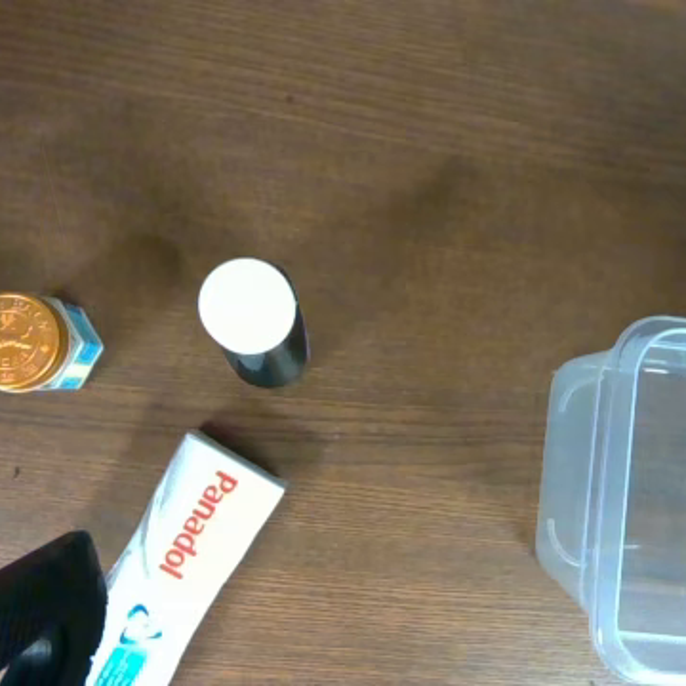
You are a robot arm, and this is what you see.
The width of the white cap at pixel x=250, y=326 is 0.03 metres.
The nearer to the camera, of the white Panadol box at pixel x=187, y=570 and the white cap at pixel x=250, y=326, is the white cap.
Seen from the camera, the gold-lidded jar at pixel x=21, y=343 lies at a depth of 0.24 metres.
